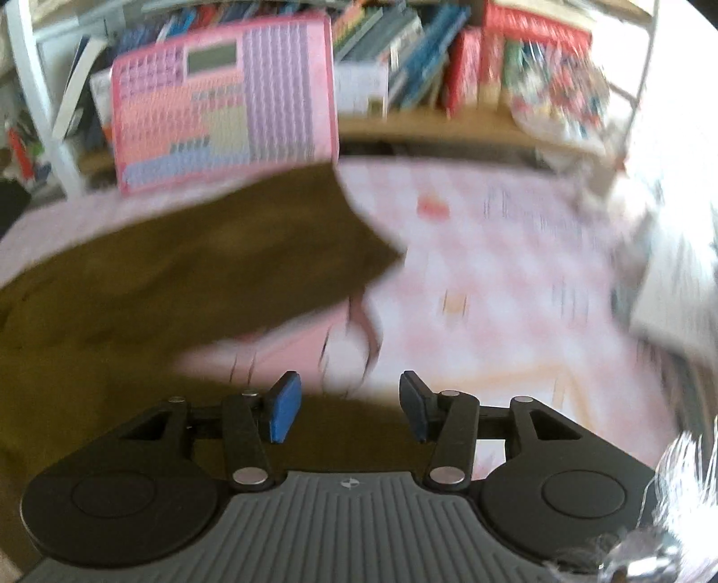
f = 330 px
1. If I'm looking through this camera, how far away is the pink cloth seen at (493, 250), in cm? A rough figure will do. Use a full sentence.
The range from the camera to the pink cloth seen at (493, 250) is 30 centimetres.
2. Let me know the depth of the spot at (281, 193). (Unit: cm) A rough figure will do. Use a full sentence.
The distance between the lens and the spot at (281, 193) is 31 centimetres.
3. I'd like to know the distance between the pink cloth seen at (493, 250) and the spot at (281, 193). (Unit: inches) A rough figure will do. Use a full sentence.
The distance of the pink cloth seen at (493, 250) from the spot at (281, 193) is about 8 inches.
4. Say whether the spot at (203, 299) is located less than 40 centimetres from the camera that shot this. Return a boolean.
True
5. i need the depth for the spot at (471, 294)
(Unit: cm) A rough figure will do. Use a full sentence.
The spot at (471, 294) appears at a camera distance of 27 centimetres.
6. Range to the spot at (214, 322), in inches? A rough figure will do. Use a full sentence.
The spot at (214, 322) appears at a camera distance of 9 inches.
